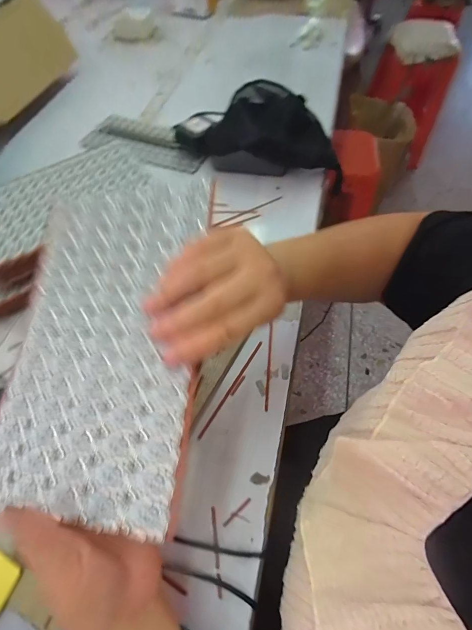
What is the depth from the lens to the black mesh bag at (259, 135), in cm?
54.3
